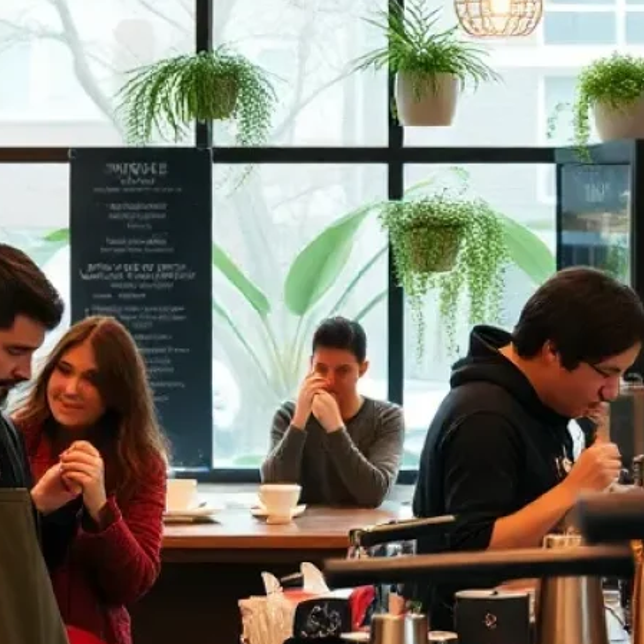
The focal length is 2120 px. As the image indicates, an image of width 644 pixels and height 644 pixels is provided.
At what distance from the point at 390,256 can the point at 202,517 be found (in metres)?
2.09

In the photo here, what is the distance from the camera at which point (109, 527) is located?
4.04 m

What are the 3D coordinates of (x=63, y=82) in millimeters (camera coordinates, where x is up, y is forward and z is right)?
(927, 8218, -998)

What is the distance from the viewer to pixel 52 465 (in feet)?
14.2

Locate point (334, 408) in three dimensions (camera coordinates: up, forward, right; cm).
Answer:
(-27, 673, 4)

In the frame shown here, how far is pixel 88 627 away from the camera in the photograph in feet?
13.6

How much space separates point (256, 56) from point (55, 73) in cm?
78

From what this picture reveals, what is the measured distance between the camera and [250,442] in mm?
8142

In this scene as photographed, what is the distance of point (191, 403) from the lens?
790cm

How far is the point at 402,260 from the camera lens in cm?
787

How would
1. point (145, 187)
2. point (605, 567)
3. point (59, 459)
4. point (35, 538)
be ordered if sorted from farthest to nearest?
point (145, 187), point (59, 459), point (35, 538), point (605, 567)

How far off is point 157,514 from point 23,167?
4.14 meters

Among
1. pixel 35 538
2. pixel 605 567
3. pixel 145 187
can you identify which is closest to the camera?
pixel 605 567

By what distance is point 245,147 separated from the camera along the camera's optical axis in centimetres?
813

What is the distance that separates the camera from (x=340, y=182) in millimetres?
8171

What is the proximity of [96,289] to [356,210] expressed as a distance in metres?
1.04

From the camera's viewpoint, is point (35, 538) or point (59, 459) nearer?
point (35, 538)

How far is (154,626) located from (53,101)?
2.76 metres

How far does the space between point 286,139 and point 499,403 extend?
14.6 ft

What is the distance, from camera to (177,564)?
6069mm

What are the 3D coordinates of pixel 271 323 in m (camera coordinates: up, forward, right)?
(-0.01, 8.17, -0.19)

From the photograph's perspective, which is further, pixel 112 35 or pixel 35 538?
pixel 112 35

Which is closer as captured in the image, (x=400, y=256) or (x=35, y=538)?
(x=35, y=538)
